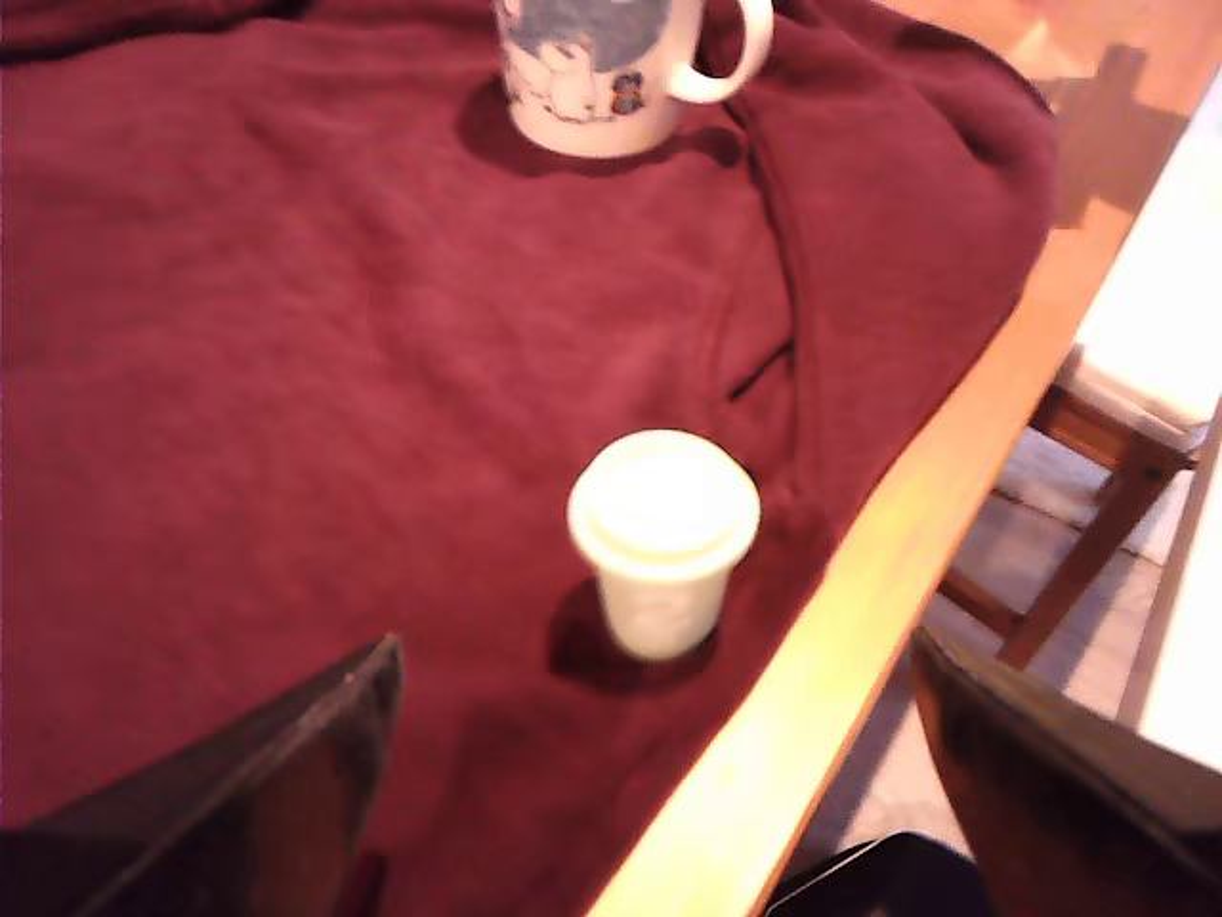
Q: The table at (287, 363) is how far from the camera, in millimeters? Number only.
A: 248
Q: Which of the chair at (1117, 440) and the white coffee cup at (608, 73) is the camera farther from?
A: chair
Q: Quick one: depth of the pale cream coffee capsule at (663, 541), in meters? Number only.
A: 0.159
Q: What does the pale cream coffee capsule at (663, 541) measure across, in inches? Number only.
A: 1.4
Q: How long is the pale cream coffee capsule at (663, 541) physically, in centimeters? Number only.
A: 4.9
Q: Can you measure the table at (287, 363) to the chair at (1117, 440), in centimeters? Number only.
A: 66.1
